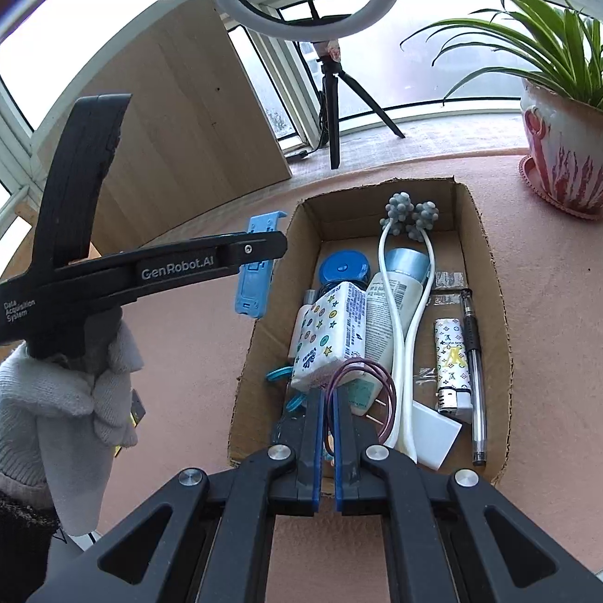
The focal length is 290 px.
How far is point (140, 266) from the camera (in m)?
0.090
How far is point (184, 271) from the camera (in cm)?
10.3
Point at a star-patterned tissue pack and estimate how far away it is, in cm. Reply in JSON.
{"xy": [332, 329], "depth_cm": 18.4}
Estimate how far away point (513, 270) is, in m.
0.228
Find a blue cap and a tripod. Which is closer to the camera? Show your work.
Blue cap: pixel (410, 262), depth ≈ 22.7 cm
Tripod: pixel (327, 82), depth ≈ 32.4 cm
Depths: 22.7 < 32.4
Closer to the camera: blue cap
